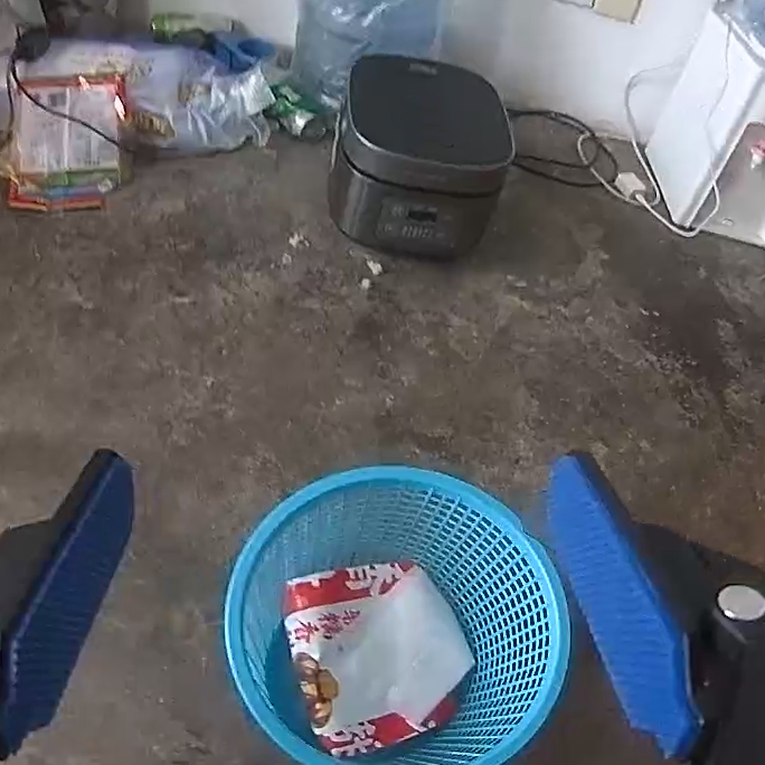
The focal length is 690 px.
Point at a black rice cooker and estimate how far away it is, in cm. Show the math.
Position in the image: (419, 156)
Opposite edges: (334, 141), (507, 176)
Apparent size = sqrt((507 - 334)**2 + (176 - 141)**2) = 177 px
True size ~ 23.4 cm
Depth = focal length * true size / apparent size = 690 * 23.4 / 177 = 91.2 cm
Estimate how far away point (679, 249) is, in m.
1.129
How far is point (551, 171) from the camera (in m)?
1.219
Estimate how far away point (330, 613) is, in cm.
55.7
